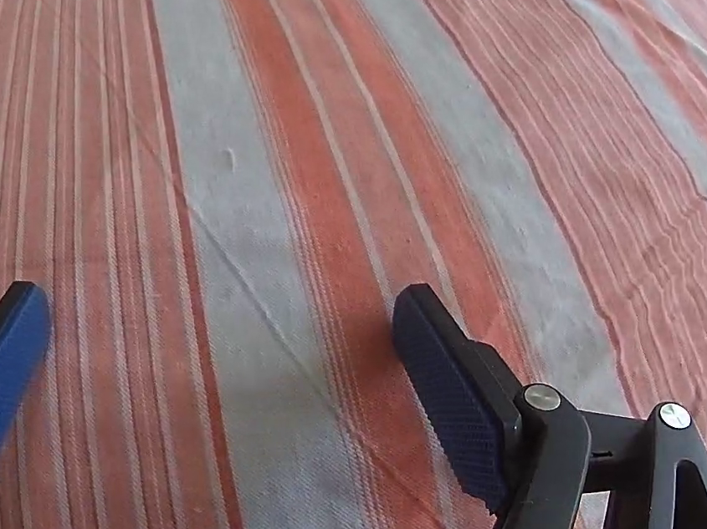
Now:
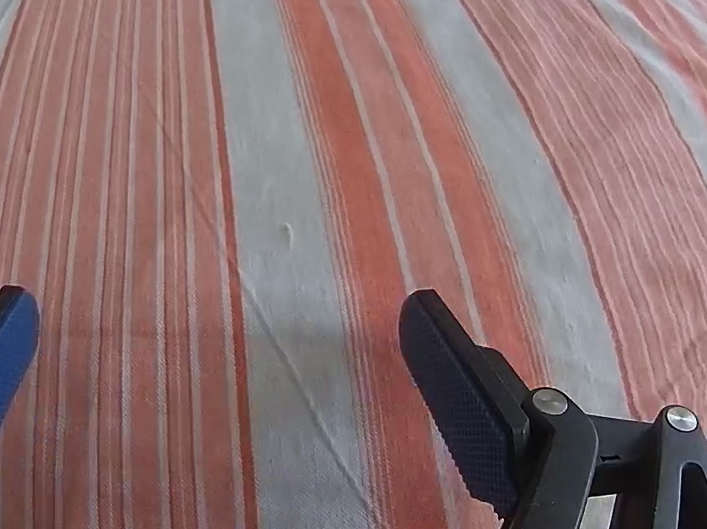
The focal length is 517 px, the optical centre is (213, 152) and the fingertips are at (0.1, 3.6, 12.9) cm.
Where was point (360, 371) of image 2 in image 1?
[312, 279]
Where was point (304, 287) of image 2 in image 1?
[250, 204]
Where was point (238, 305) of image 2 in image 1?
[186, 226]
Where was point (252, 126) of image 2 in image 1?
[190, 69]
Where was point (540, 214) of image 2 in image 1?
[478, 132]
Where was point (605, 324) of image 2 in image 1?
[556, 229]
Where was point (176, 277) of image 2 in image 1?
[124, 204]
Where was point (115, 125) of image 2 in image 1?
[60, 78]
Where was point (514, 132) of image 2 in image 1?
[445, 62]
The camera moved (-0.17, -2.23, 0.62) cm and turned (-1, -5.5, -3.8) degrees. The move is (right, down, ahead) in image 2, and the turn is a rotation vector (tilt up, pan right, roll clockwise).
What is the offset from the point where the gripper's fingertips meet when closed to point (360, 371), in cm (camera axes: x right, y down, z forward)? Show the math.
Match in image 1: (312, 279)
Lens distortion: too large to triangulate
Depth ≈ 11.5 cm
Right of the camera ≈ 3.6 cm
Down from the camera ≈ 5.4 cm
Offset = (right, down, depth) − fingertips = (3.6, 5.4, 11.5) − (0.1, 3.6, 12.9) = (3.5, 1.8, -1.4) cm
Between the fingers? maybe
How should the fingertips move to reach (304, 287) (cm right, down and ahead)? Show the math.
Match in image 1: (250, 204)
Lens distortion: small
Without the rotation = (250, 204) rotated by (1, 5.5, 3.8) degrees = (297, 199)
Disparity in y = 199 − 287 = -88 px
Pixels from centre = 199 − 152 = 47 px
Depth = (focal length × move down − pixels from centre × move ahead) ÷ disparity = (517 × (-2.23) − 47 × 0.62) ÷ (-88) = (-1152.91 − 29.14) ÷ (-88) = -1182.05 ÷ (-88) = 13.4 cm
Right of the camera ≈ 2.5 cm
Down from the camera ≈ 3.6 cm
Offset = (right, down, depth) − fingertips = (2.5, 3.6, 13.4) − (0.1, 3.6, 12.9) = (2.4, 0.0, 0.5) cm
Between the fingers? maybe
